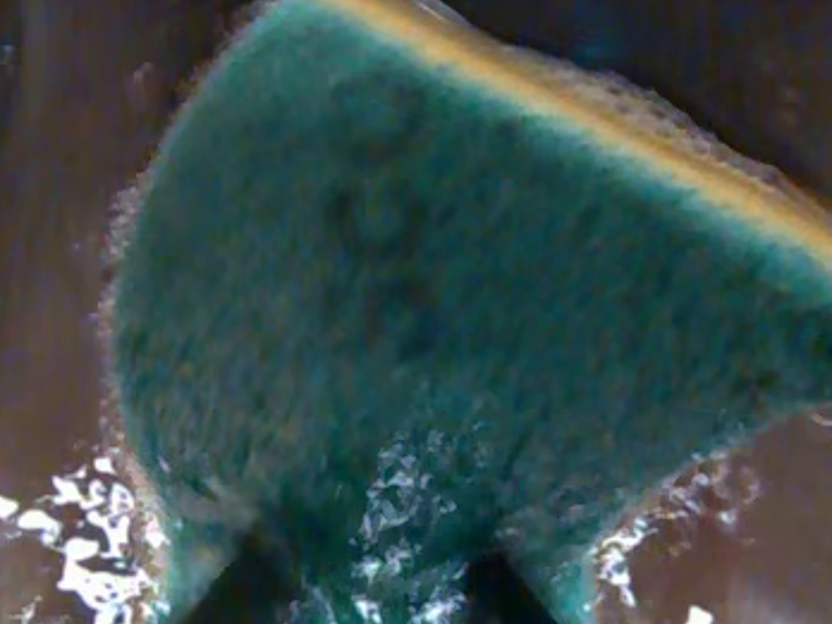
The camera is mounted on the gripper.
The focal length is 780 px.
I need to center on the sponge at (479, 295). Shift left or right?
right
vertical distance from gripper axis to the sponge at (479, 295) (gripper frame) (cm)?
up: 3.7cm
